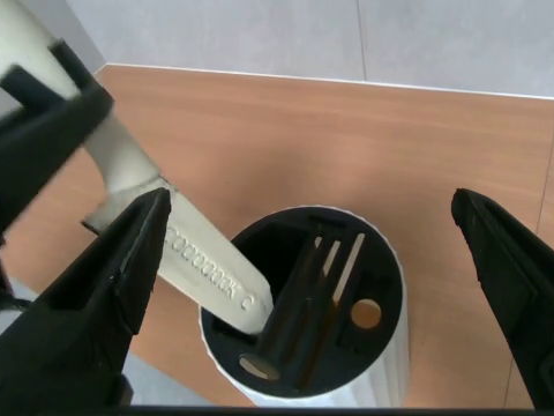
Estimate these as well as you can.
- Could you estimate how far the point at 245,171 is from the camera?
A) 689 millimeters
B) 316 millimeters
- A)
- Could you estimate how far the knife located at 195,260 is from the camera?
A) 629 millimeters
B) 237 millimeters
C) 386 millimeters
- B)
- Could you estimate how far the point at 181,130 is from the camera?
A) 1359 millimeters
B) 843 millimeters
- B)
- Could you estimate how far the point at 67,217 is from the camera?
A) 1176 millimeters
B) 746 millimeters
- B)
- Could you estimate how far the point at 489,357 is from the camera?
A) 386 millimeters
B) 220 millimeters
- A)
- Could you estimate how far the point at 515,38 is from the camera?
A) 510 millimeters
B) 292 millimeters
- A)
